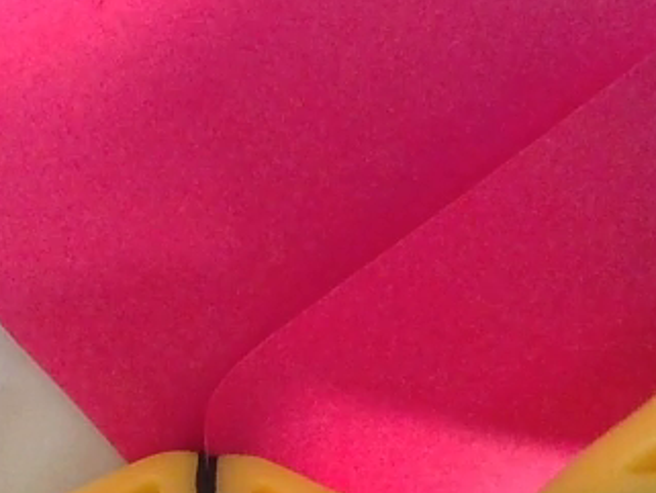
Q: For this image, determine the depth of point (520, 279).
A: ~4.1 inches.
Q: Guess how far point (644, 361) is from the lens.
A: ~4.4 inches.
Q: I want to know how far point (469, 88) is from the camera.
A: ~3.8 inches.
